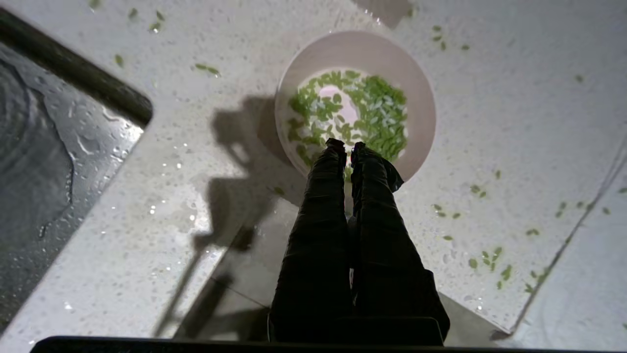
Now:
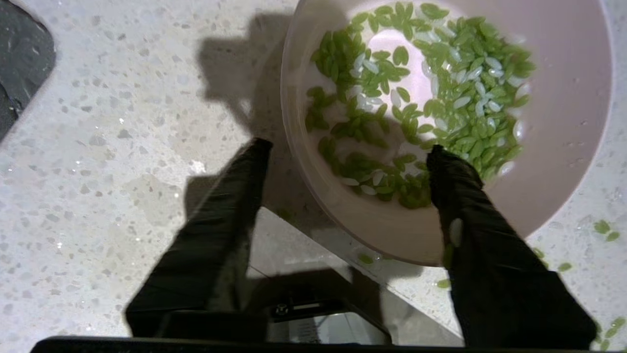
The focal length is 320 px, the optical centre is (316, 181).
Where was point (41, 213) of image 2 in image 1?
[145, 198]
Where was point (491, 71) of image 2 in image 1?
[387, 102]
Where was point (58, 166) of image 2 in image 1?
[154, 171]
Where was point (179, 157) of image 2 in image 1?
[219, 162]
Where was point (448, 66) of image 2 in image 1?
[364, 102]
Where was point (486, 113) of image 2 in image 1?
[388, 125]
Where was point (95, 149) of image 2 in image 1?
[173, 160]
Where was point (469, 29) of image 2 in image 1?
[372, 81]
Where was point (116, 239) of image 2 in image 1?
[185, 211]
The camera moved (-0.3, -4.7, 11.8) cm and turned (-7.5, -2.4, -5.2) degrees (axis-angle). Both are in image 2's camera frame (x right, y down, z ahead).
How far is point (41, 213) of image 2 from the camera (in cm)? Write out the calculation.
Same point in image 1: (145, 198)
Lens distortion: small
Corrected for the turn = (145, 198) rotated by (7.5, 2.4, 5.2) degrees = (162, 141)
Parallax in x = 162 − 41 = 121 px
Pixels from centre = 162 − 316 = -154 px
Depth = (focal length × move right − pixels from centre × move ahead) / parallax = (320 × (-0.3) − (-154) × 11.8) / 121 = (-96 − (-1817.2)) / 121 = 1721.2 / 121 = 14.2 cm
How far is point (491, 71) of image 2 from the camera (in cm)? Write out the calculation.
Same point in image 1: (387, 102)
Lens distortion: small
Corrected for the turn = (387, 102) rotated by (7.5, 2.4, 5.2) degrees = (414, 63)
Parallax in x = 414 − 491 = -77 px
Pixels from centre = 414 − 316 = 98 px
Depth = (focal length × move right − pixels from centre × move ahead) / parallax = (320 × (-0.3) − 98 × 11.8) / (-77) = (-96 − 1156.4) / (-77) = -1252.4 / (-77) = 16.3 cm
